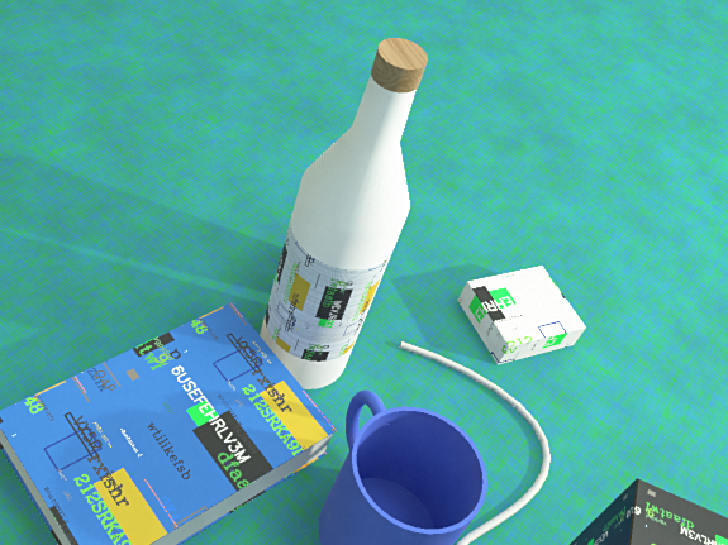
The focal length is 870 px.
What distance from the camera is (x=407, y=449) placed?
2.071 feet

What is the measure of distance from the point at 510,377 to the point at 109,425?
347 mm

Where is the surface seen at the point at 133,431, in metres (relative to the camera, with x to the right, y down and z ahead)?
(-0.161, 0.112, 0.603)

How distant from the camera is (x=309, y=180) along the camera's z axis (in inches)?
22.77

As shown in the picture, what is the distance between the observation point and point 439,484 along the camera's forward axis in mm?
634

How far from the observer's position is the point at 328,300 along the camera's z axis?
0.62 meters

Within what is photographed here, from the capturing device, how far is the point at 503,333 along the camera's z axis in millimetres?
760

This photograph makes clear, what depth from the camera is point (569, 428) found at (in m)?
0.75

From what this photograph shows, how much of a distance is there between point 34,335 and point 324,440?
0.24m

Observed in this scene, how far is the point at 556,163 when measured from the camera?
0.98m

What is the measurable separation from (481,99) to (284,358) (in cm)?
48.3

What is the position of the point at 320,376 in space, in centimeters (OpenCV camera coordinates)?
(-3.4, 8.3, 69.5)

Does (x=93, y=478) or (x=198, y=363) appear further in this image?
(x=198, y=363)

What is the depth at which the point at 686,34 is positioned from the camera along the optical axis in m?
1.25

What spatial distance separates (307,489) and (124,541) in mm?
147

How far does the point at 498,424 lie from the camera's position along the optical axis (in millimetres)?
732

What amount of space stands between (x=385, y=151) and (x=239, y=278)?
0.856 feet

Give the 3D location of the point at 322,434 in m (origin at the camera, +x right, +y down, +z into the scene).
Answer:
(-0.031, 0.119, 0.641)

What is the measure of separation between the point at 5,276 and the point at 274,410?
0.839ft

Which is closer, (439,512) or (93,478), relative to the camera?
(93,478)
